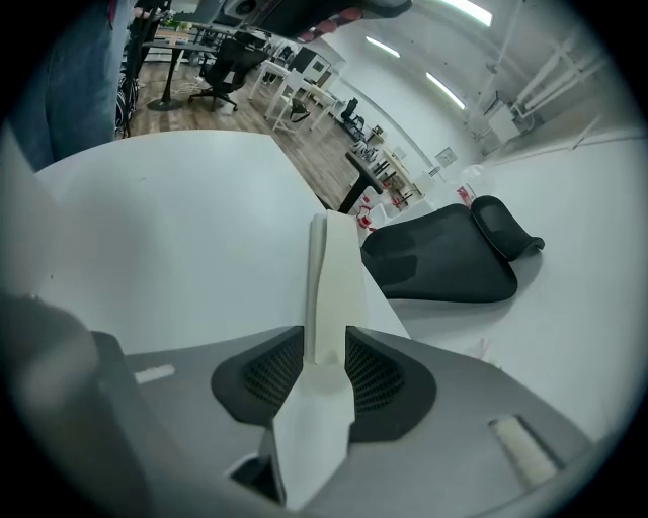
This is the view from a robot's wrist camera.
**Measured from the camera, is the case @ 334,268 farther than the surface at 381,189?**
nope

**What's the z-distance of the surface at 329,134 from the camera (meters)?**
2.969 m

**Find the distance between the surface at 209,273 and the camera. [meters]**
0.098 m

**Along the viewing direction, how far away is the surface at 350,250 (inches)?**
6.6 in

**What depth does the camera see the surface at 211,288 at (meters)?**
0.094 m

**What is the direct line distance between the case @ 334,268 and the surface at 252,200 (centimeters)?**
11.1 cm

